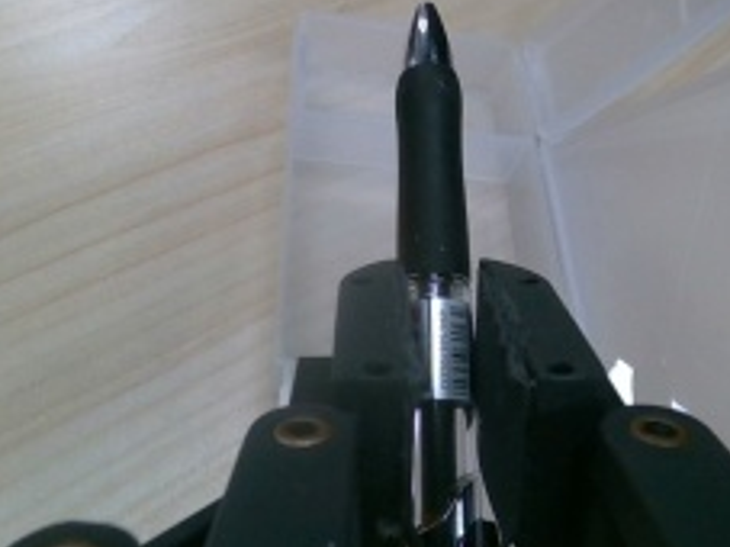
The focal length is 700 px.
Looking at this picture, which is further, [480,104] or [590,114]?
[480,104]

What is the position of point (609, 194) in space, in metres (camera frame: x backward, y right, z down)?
(-0.222, 0.078, -0.025)

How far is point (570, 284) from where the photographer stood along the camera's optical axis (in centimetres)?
19.9

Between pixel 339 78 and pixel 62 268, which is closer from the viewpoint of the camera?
pixel 62 268

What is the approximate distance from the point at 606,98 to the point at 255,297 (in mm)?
117

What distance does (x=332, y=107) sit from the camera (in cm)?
22.0

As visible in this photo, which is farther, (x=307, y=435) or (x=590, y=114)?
(x=590, y=114)

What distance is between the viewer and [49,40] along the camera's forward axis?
0.213 meters

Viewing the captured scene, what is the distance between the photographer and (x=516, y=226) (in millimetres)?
209

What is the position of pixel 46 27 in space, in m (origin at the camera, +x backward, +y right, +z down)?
(-0.215, -0.098, -0.076)

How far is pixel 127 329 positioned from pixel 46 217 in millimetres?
39

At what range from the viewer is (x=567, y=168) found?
0.226 m

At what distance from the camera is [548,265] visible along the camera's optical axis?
20.3 cm

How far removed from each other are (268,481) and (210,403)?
0.104 metres

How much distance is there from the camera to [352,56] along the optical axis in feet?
0.762

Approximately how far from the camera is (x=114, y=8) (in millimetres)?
225

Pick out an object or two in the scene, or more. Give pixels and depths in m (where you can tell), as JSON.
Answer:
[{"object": "open clear case", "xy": [721, 259]}, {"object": "black pen", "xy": [429, 162], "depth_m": 0.108}]

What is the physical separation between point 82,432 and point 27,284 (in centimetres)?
4.1
